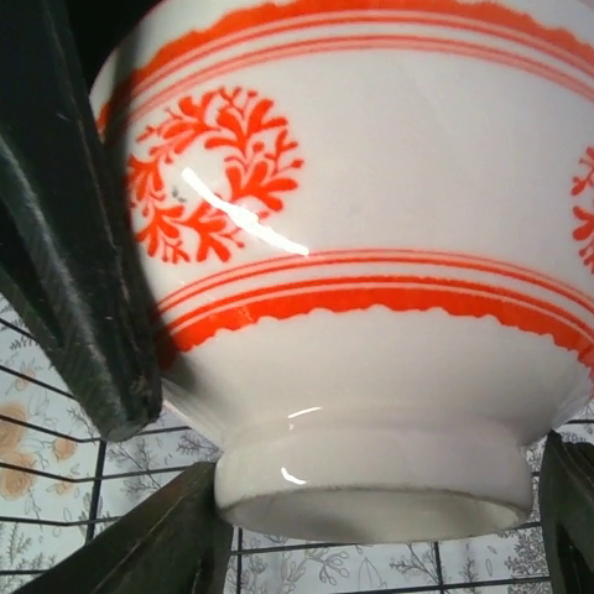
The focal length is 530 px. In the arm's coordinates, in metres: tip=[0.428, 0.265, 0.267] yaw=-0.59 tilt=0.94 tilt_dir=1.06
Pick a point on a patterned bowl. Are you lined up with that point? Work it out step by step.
Patterned bowl: pixel (389, 248)
Where the gripper would land if it went straight down: (380, 490)
Error right in the image ≈ 0.007 m
Error up in the image ≈ 0.022 m
Image right, in the arm's axes = (cos(yaw), sin(yaw)) = (cos(-0.59), sin(-0.59)) = (0.831, -0.556)
Image up, in the arm's axes = (-sin(yaw), cos(yaw)) = (0.556, 0.831)
Move = error right × image right + error up × image up = 0.007 × (0.831, -0.556) + 0.022 × (0.556, 0.831) = (0.018, 0.014) m
Goal = tip + move = (0.428, 0.265) + (0.018, 0.014) = (0.446, 0.279) m
Length of the move = √(0.018² + 0.014²) = 0.023 m
Lined up (within 0.02 m)? 0.023 ≥ 0.02, so no
